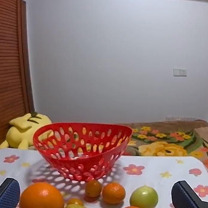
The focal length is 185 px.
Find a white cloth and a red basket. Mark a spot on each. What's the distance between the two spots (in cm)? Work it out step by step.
White cloth: at (175, 168), depth ≈ 44.0 cm
Red basket: at (83, 150), depth ≈ 54.4 cm
Difference in the image plane ≈ 24.9 cm
Depth difference = 54.4 - 44.0 = 10.4 cm
Total distance = sqrt(difference in the image plane^2 + depth difference^2) = sqrt(24.9^2 + 10.4^2) = 27.0 cm
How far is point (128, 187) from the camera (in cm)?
38.8
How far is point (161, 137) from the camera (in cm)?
131.2
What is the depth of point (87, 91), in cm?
233.3
